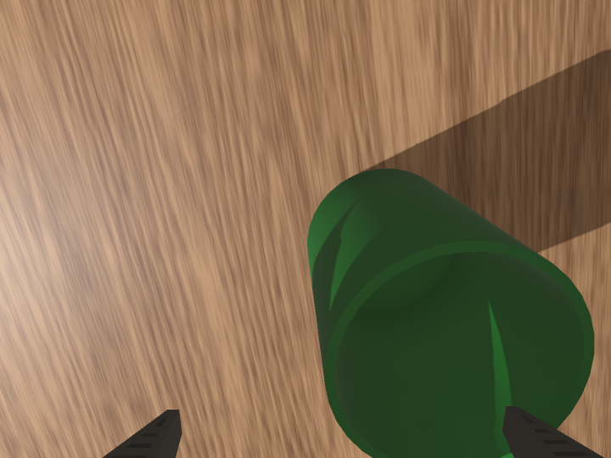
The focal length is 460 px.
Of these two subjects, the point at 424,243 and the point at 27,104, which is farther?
the point at 27,104

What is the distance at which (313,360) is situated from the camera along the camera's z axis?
0.250 m

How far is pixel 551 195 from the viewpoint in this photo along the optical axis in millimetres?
227

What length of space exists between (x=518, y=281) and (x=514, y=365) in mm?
29

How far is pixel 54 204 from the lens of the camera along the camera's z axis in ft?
0.716

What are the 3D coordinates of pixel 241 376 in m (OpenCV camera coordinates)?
(-0.035, 0.080, 0.251)

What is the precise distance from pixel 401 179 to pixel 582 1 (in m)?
0.113

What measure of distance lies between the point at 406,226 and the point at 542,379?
67mm

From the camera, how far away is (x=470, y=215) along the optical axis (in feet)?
0.478

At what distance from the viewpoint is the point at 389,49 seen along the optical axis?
0.668 ft

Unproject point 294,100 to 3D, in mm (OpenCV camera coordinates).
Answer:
(-5, -58, 209)

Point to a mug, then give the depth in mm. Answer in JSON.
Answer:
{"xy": [438, 321], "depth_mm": 211}

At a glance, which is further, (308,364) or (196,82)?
(308,364)

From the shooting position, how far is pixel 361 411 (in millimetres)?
148

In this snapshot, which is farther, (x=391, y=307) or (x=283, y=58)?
(x=391, y=307)

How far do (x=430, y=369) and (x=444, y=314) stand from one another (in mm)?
35

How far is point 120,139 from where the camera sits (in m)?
0.211

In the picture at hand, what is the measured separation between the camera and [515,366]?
0.159 meters
